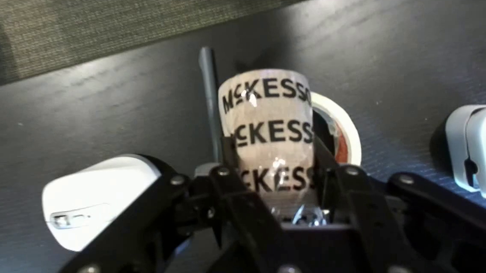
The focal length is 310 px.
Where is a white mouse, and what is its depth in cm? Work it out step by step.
Position in the image: (96, 200)
Endpoints: (50, 230), (129, 156)
Size in the image = sqrt((129 - 50)**2 + (230 - 156)**2) = 108 px
Real size ~ 7.5 cm
Distance from the camera = focal length * real size / size in the image = 310 * 7.5 / 108 = 21.5 cm
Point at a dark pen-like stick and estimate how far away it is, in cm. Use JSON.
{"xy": [209, 85], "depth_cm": 24.2}
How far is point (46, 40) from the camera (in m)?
0.975
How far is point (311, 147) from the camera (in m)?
0.151
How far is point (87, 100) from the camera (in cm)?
25.1
